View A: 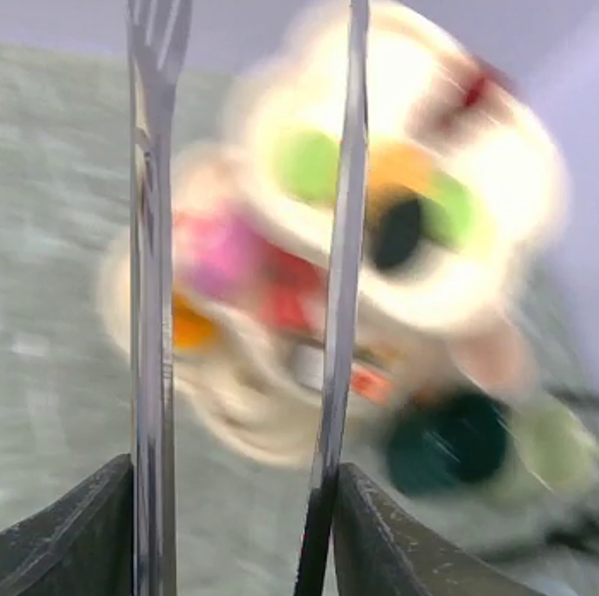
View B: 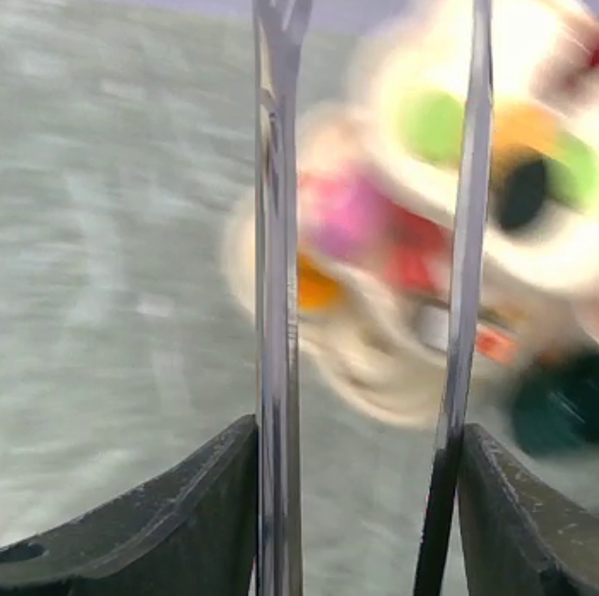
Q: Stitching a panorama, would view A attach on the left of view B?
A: no
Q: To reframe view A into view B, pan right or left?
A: left
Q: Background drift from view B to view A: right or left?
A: left
